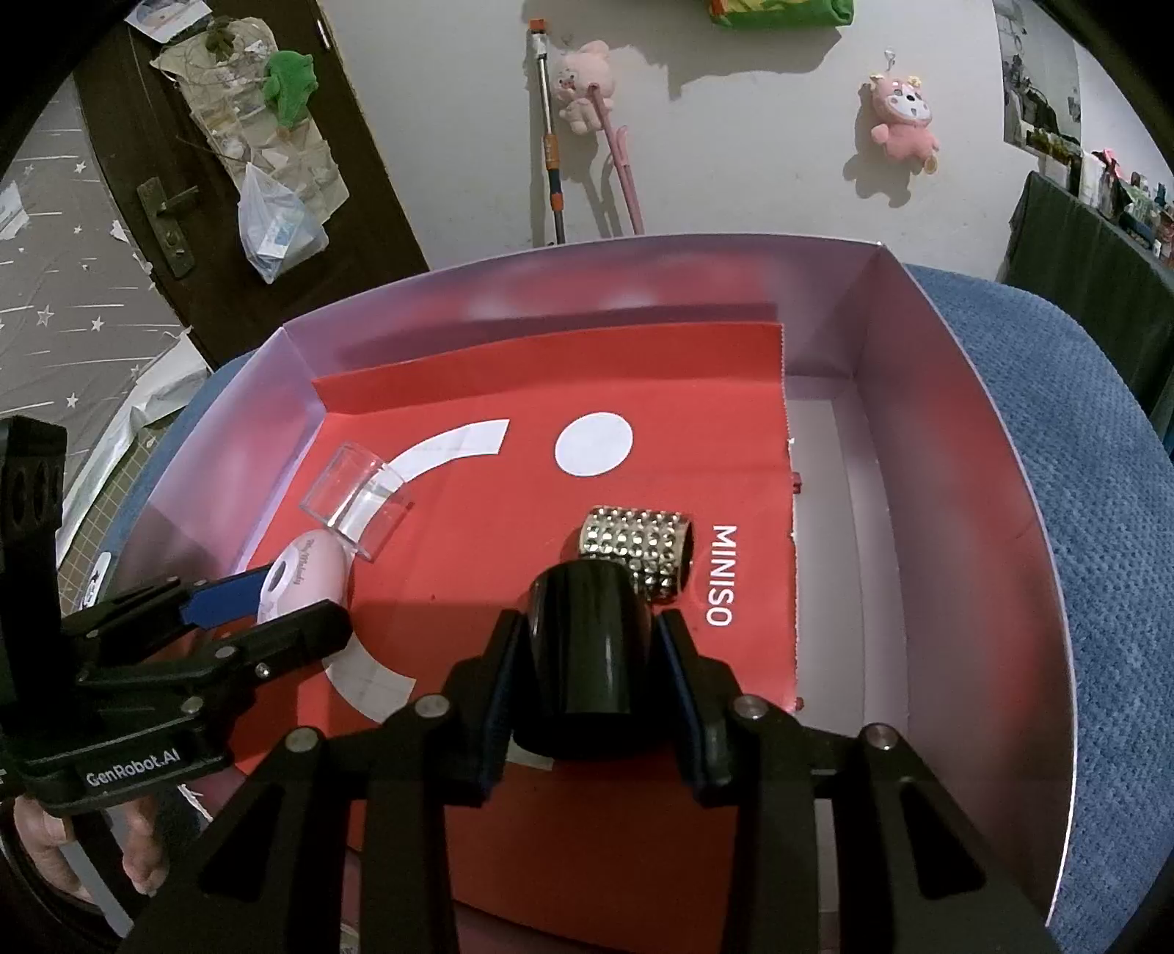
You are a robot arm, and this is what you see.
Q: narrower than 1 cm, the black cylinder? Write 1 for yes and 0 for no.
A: 0
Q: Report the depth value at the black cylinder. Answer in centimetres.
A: It's roughly 8.4 cm from the lens.
